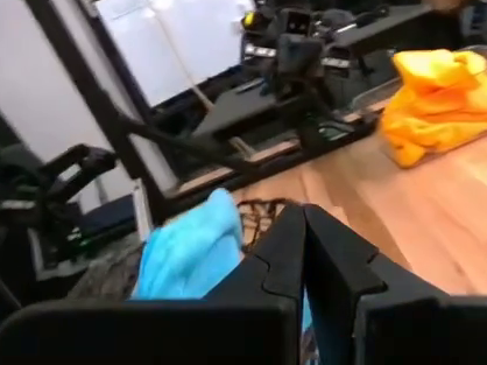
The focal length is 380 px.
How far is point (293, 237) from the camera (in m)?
0.083
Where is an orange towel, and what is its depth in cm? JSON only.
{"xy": [453, 100], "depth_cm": 56.2}
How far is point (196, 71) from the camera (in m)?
3.168
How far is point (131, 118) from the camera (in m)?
0.766
